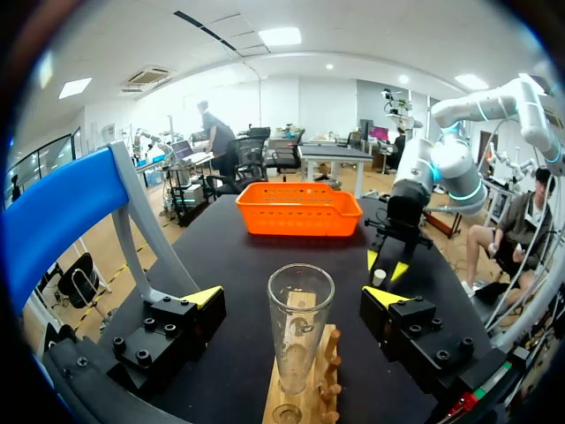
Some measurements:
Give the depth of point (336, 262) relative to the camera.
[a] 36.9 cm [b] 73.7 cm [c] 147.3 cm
a
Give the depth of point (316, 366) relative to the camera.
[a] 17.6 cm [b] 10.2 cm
a
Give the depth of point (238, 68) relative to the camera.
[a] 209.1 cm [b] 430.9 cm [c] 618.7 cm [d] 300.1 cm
d
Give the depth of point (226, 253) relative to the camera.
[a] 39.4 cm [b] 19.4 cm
a
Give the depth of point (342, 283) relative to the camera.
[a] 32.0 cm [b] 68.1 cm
a
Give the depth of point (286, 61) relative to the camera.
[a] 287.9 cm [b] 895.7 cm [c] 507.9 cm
a
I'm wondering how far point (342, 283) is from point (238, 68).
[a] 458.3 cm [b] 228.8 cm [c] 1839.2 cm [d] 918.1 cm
a
